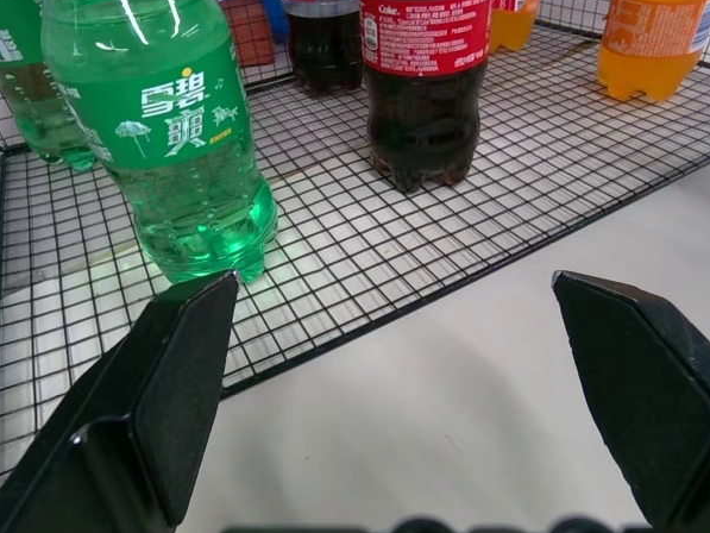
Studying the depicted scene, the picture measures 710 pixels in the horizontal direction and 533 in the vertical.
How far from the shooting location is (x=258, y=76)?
39.6cm

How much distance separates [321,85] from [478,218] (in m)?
0.183

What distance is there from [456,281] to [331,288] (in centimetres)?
5.6

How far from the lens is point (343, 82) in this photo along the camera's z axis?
13.98 inches

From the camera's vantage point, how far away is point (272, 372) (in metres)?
0.179

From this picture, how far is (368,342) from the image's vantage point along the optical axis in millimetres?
189

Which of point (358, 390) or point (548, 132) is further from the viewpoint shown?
point (548, 132)

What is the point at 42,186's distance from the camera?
0.296m

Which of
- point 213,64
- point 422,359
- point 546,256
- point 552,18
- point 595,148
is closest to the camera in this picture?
point 213,64

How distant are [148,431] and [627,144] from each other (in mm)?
306

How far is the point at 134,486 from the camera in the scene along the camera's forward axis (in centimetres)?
6.5

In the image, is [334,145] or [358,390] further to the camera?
[334,145]

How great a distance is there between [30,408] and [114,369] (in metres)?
0.151

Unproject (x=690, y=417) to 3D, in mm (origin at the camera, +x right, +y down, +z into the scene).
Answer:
(46, 21, 64)

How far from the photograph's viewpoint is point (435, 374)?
0.575 ft

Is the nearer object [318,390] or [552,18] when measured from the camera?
[318,390]

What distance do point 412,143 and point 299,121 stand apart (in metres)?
0.129

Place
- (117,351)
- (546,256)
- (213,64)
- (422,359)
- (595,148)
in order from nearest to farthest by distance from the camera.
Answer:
(117,351)
(213,64)
(422,359)
(546,256)
(595,148)

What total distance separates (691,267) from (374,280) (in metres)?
0.139

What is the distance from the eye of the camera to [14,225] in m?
0.268

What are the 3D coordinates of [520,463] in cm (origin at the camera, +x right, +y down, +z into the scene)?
(5.3, 6.3, 14.9)

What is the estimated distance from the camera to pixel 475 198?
254mm

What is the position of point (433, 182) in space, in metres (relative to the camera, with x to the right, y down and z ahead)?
(0.045, -0.048, 0.267)
